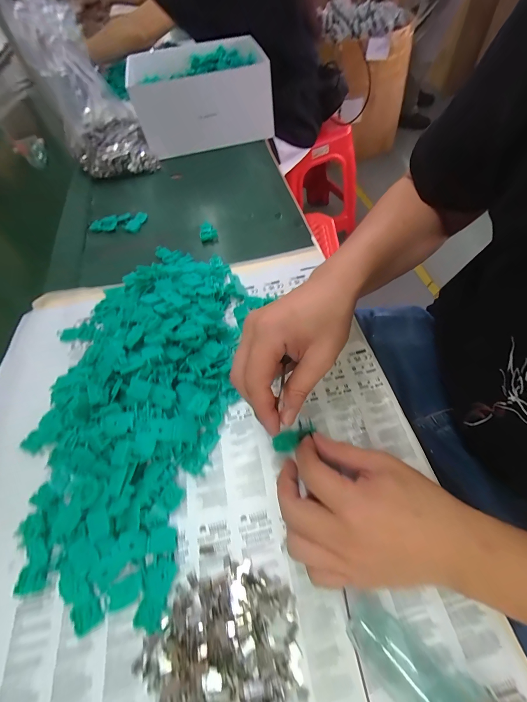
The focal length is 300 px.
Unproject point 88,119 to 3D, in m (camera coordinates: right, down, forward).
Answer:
(-0.314, -0.418, 0.538)

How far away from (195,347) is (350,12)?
6.737 feet

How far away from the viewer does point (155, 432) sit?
27.7 centimetres

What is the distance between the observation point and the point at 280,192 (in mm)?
502

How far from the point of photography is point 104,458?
27.9 cm

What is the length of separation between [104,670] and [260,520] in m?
0.140

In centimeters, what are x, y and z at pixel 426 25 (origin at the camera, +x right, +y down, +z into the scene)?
(90.9, -181.6, 155.7)

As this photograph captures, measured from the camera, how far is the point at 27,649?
9.43 inches

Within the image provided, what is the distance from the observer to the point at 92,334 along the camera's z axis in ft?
1.226

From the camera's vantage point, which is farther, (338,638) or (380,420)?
(380,420)

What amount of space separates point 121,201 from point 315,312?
21.48 inches

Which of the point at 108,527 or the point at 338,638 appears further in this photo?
the point at 108,527

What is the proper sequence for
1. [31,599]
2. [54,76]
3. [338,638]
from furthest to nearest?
[54,76] > [31,599] > [338,638]

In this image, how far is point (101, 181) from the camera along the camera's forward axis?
56.2cm

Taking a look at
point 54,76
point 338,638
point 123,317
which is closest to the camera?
point 338,638

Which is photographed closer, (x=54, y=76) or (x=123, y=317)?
(x=123, y=317)

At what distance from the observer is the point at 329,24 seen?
1375mm

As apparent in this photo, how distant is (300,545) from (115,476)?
0.528 ft

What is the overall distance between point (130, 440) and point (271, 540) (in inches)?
5.77

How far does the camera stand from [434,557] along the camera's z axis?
0.203m

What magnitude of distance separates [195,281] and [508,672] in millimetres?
430

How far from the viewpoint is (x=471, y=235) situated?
0.356 m

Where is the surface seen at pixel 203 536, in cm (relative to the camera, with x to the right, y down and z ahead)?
(-5.0, 15.5, 26.4)
